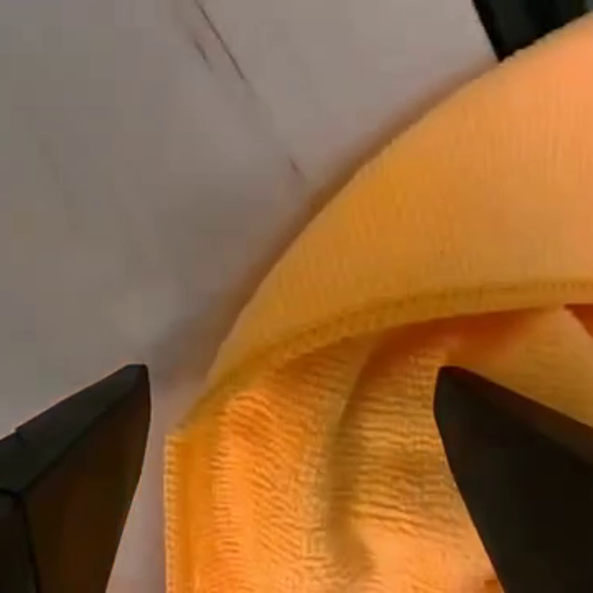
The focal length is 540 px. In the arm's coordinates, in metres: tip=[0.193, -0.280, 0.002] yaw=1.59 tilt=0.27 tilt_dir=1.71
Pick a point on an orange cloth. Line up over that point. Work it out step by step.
Orange cloth: pixel (537, 252)
Where the gripper would land: (296, 389)
Error right in the picture ~ 0.040 m
Error up in the picture ~ 0.030 m
Picture right, in the arm's axes = (cos(yaw), sin(yaw)) = (cos(1.59), sin(1.59)) = (-0.019, 1.000)
Picture up, in the arm's axes = (-sin(yaw), cos(yaw)) = (-1.000, -0.019)
Move = error right * picture right + error up * picture up = 0.040 * (-0.019, 1.000) + 0.030 * (-1.000, -0.019) = (-0.031, 0.039) m
New position = tip + move = (0.193, -0.280) + (-0.031, 0.039) = (0.162, -0.241) m
Distance to move = sqrt((-0.031)**2 + 0.039**2) = 0.050 m
Lined up to begin with (within 0.02 m)? 0.050 >= 0.02, so no
